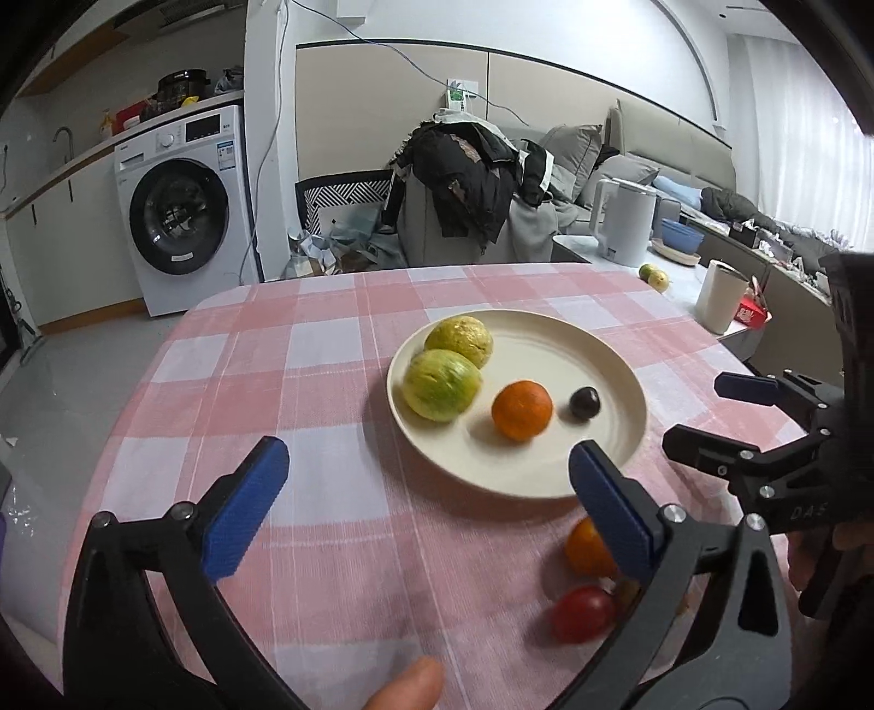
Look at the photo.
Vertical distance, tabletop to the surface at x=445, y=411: 2.9 cm
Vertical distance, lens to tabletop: 18.3 cm
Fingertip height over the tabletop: 7.9 cm
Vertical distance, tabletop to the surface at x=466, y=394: 3.8 cm
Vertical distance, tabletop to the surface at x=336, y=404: 0.0 cm
